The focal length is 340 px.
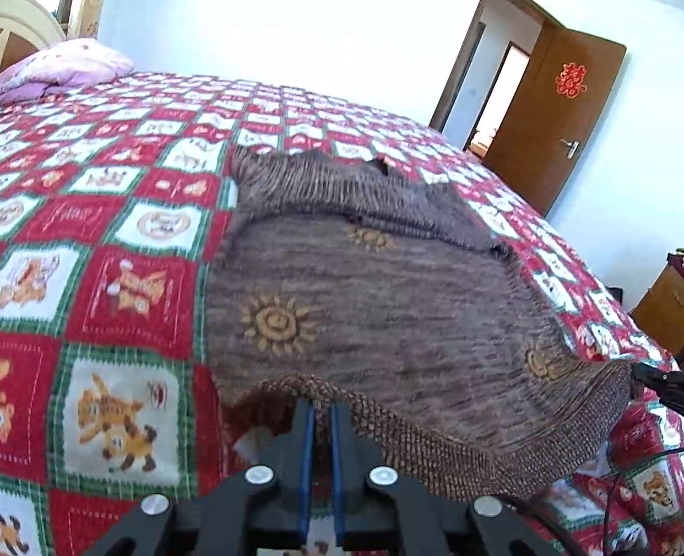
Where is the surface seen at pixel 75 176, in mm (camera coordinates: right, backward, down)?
(-284, -272, -123)

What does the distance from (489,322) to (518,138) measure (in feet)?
8.933

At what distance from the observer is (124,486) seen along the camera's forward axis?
0.117 metres

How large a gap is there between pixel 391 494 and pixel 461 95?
4.427 metres

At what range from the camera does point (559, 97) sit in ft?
6.182

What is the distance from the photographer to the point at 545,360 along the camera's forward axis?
28.9 cm

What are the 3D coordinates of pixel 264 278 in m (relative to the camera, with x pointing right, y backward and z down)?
(-0.057, -0.243, 0.000)

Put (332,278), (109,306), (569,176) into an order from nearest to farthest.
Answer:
(109,306)
(332,278)
(569,176)

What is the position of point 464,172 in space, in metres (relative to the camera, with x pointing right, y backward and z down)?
(0.315, -0.803, -0.279)

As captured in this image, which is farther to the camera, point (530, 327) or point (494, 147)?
point (494, 147)

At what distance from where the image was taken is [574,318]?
372 millimetres

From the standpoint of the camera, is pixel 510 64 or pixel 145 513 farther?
pixel 510 64

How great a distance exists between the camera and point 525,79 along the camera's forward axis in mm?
2218

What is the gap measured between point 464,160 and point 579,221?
1.528 metres

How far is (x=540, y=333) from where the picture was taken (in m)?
0.319

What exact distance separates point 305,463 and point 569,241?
2.443 m

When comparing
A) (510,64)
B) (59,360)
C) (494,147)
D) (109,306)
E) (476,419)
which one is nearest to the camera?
(59,360)

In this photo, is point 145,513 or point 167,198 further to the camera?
point 167,198

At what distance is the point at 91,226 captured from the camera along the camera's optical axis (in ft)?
0.714

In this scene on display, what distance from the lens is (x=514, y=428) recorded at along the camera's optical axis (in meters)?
0.216

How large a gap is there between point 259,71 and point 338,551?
2268 mm

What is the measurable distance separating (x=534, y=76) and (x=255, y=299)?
3064 millimetres

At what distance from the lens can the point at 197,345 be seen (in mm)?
187
